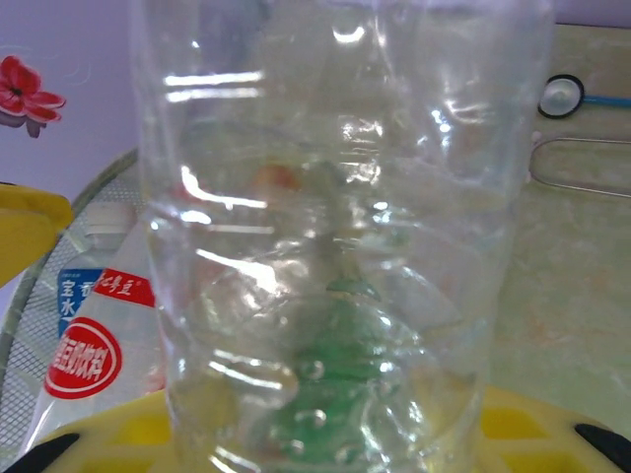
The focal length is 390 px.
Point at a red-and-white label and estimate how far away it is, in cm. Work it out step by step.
Location: (123, 286)
Endpoints: (123, 299), (130, 273)
Apparent span = sqrt((130 - 123)^2 + (299 - 273)^2) = 27 px
Physical span ≈ 1.4 cm
Depth = focal length * physical span / apparent span = 390 * 1.4 / 27 = 20.2 cm
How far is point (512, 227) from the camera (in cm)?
41.0
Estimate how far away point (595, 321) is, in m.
0.352
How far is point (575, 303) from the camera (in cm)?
36.3
